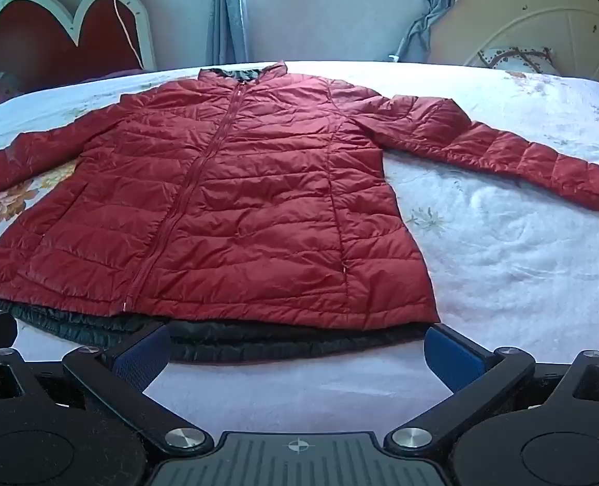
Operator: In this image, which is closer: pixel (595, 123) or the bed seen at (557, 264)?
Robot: The bed seen at (557, 264)
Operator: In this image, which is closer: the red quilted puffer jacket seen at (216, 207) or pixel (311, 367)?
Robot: Pixel (311, 367)
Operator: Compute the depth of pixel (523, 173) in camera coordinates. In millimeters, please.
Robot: About 434 mm
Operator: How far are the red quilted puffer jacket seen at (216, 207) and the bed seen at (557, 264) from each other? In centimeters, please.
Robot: About 37 cm
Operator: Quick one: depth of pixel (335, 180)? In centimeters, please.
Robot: About 43 cm
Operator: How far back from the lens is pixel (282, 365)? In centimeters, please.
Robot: About 27 cm
